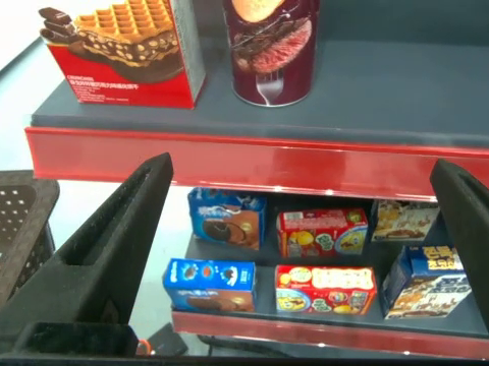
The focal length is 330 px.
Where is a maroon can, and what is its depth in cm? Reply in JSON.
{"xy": [271, 24], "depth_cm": 21.2}
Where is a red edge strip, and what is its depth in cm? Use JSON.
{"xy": [287, 331], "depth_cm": 55.2}
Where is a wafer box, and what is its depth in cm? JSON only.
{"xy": [124, 45], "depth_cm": 22.2}
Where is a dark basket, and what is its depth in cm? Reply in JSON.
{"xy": [2, 202], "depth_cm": 29.6}
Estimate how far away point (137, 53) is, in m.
0.226
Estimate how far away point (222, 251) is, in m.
0.623
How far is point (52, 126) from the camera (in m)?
0.256
